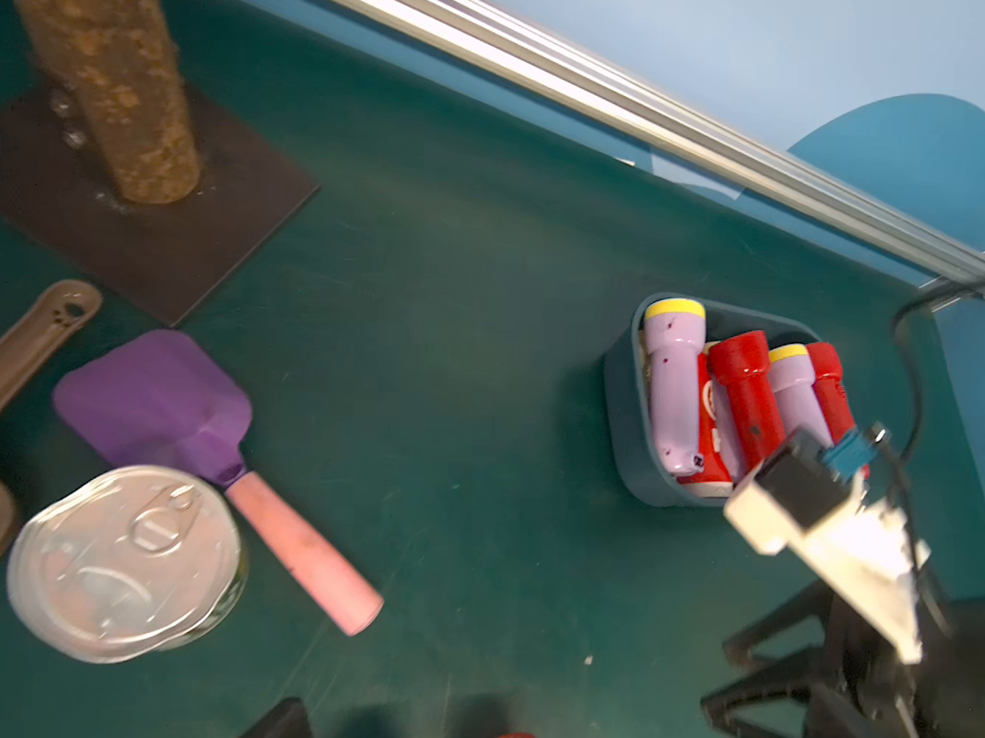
Out of the slate-blue storage box at pixel (624, 434) and the pink handle at pixel (306, 555), which is farther from where the gripper's fingertips are? -> The slate-blue storage box
The slate-blue storage box at pixel (624, 434): which way does the tin can at pixel (124, 563) have to move to get there, right or left? -> Right
To reach the slate-blue storage box at pixel (624, 434), which is stationary, would the tin can at pixel (124, 563) move closer to the camera or farther from the camera? -> Farther
The tin can at pixel (124, 563) won't move. To reach it, does the slate-blue storage box at pixel (624, 434) go up or down in the image? -> Down
